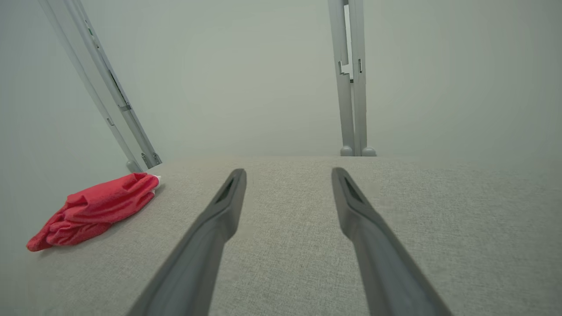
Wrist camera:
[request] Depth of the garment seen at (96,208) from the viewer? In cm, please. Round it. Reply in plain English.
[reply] 33 cm.
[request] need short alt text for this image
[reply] Gripper view of crumpled fabric on a table
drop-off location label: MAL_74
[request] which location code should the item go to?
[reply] MAL_74
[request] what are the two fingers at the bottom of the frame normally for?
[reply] They're gripper fingers, used to grasp and hold objects.
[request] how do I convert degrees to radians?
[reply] Multiply the degrees by pi and divide by 180.
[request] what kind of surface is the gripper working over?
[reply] A flat, light greyish-beige surface with a fine speckled texture.
